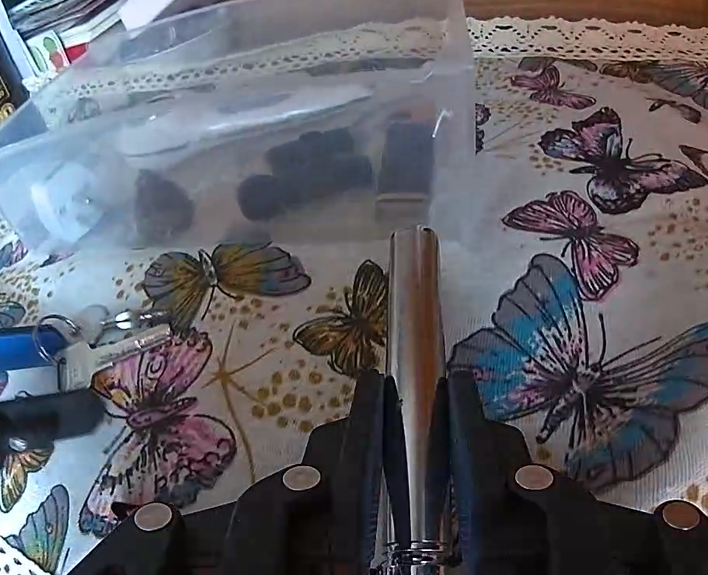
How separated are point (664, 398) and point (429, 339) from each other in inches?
2.67

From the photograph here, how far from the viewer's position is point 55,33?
0.309m

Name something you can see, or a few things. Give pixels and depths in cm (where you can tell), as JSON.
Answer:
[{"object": "silver metal tube", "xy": [414, 330], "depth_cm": 12.5}, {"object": "keys", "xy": [111, 350], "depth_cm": 18.0}, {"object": "clear plastic bin", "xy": [237, 128]}]

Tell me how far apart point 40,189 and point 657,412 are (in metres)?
0.265

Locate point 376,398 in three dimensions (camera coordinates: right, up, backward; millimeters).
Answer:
(5, -25, -105)

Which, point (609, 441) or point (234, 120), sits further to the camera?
point (234, 120)

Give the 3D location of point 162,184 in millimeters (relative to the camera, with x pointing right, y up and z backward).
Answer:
(-80, 41, -184)

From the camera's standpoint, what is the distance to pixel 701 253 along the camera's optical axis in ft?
0.478

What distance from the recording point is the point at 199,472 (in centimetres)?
13.8

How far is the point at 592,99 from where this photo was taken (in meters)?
0.233

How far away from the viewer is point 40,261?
0.234m

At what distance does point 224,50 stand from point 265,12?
0.063 m

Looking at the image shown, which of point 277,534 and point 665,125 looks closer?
point 277,534

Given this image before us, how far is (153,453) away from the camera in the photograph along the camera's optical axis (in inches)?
5.77

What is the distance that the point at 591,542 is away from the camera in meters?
0.058

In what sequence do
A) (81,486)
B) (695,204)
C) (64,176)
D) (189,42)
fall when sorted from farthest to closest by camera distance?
(189,42), (64,176), (695,204), (81,486)

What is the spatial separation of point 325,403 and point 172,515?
0.080 meters

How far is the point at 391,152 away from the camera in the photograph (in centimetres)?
15.7
